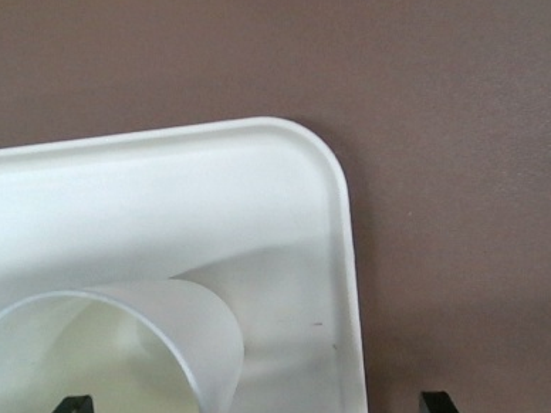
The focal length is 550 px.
> When the cup seen at column 139, row 371 is dragged toward the photo's centre, which side of it leads, right or left?
right
> Measuring the cup seen at column 139, row 371's sideways offset from the gripper along the camera's left-to-right axis, is it negative or positive?
negative
